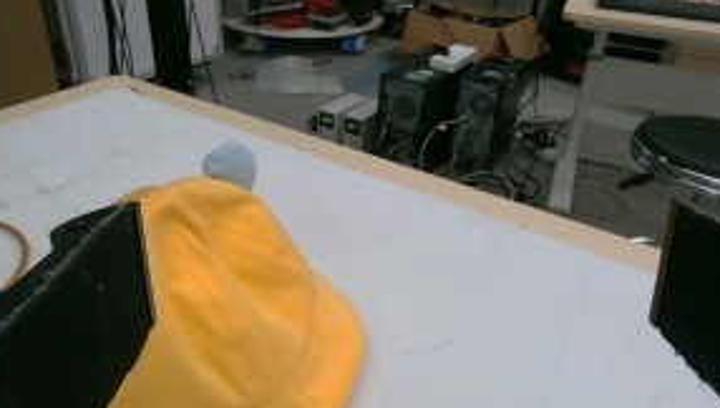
**Estimate the distance between the camera and the hat at (225, 308).
Options: 570mm | 287mm**
287mm

**i need the depth for the spot at (416, 23)
Options: 5401mm | 20057mm | 10408mm | 2802mm**
2802mm

**The spot at (509, 212) is how far from the camera?
Options: 252mm | 1184mm | 546mm**
546mm

